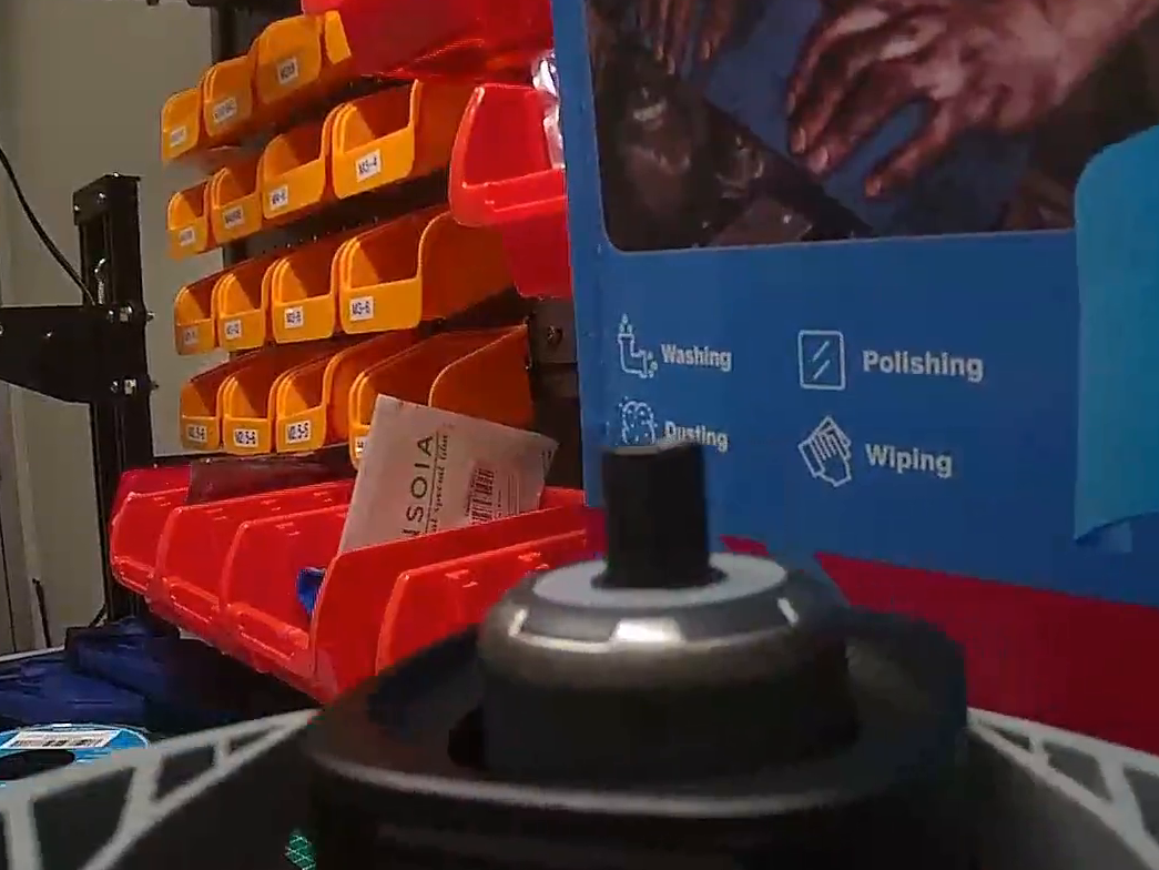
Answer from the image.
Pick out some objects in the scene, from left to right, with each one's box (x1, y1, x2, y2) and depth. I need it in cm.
- yellow plastic bin: [166, 183, 212, 256]; 82.8 cm
- yellow plastic bin: [199, 55, 256, 145]; 72.2 cm
- yellow plastic bin: [207, 159, 263, 244]; 72.0 cm
- yellow plastic bin: [210, 261, 271, 355]; 75.9 cm
- yellow plastic bin: [217, 350, 302, 455]; 76.4 cm
- yellow plastic bin: [251, 11, 353, 108]; 62.8 cm
- yellow plastic bin: [256, 119, 328, 224]; 64.1 cm
- yellow plastic bin: [265, 237, 346, 344]; 68.4 cm
- yellow plastic bin: [270, 351, 344, 454]; 69.3 cm
- yellow plastic bin: [325, 80, 476, 198]; 61.5 cm
- yellow plastic bin: [333, 206, 510, 334]; 53.8 cm
- yellow plastic bin: [427, 324, 533, 429]; 56.9 cm
- red plastic bin: [448, 84, 571, 299]; 35.4 cm

